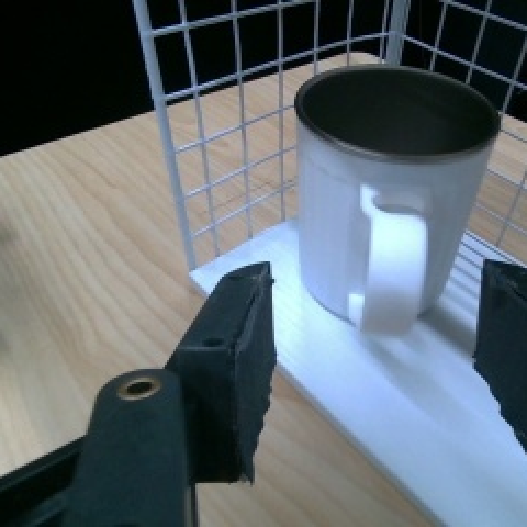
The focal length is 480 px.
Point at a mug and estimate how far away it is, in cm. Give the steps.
Pixel: (398, 128)
Endpoints: (333, 312), (411, 69)
Apparent size = √((411 - 333)² + (312 - 69)²) = 255 px
True size ≈ 12.6 cm
Distance = focal length × true size / apparent size = 480 × 12.6 / 255 = 23.7 cm
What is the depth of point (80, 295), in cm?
26.8
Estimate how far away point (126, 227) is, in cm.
31.2
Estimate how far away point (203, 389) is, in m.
0.070
